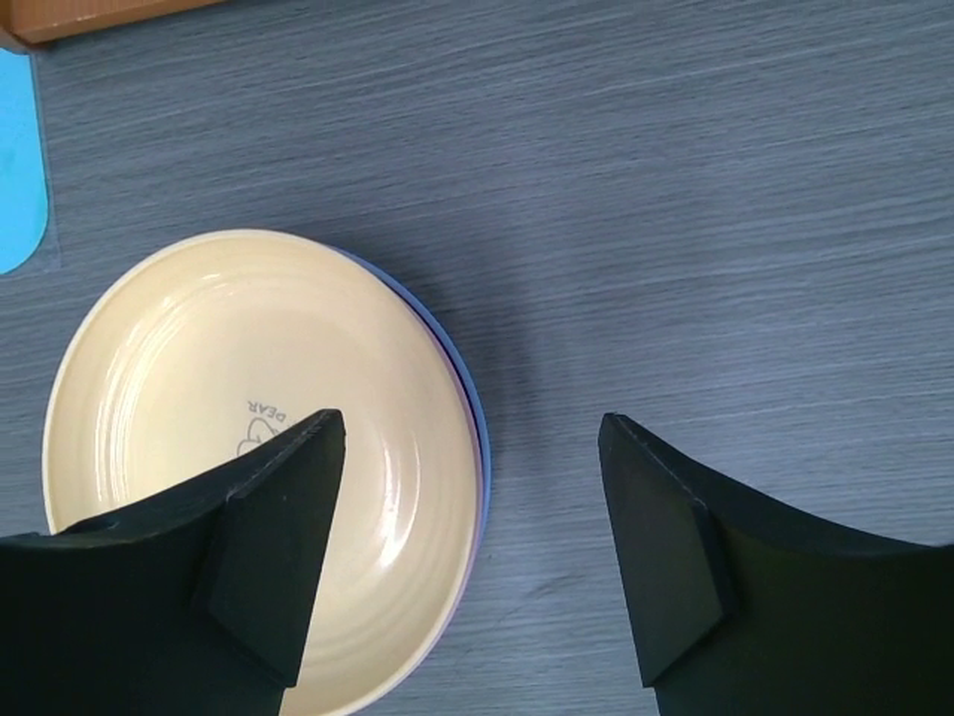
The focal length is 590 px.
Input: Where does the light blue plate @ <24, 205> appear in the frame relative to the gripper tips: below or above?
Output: above
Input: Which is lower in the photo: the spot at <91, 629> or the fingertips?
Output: the spot at <91, 629>
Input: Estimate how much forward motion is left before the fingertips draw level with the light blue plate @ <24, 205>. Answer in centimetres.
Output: 17.2 cm
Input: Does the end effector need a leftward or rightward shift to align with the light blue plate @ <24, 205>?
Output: left
